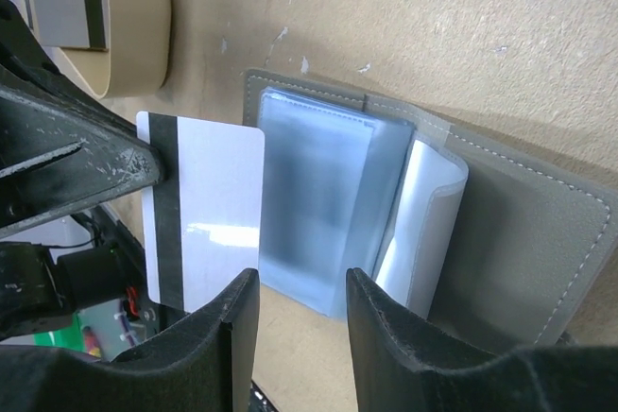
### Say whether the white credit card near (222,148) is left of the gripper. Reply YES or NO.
YES.

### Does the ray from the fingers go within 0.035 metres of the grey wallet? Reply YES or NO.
NO.

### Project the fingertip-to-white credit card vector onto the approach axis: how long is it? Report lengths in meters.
0.036

